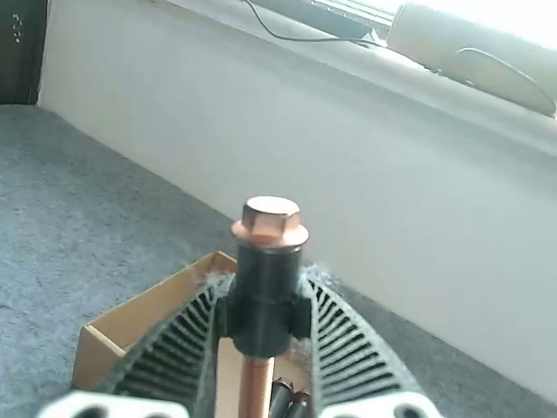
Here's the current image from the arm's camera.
| pixel column 394, row 320 depth | 467 mm |
| pixel column 386, row 324 depth estimate | 454 mm |
| more remote of pixel column 524, row 112 and pixel column 89, row 170 | pixel column 89, row 170 |
| depth reading for pixel column 239, row 112 | 514 mm |
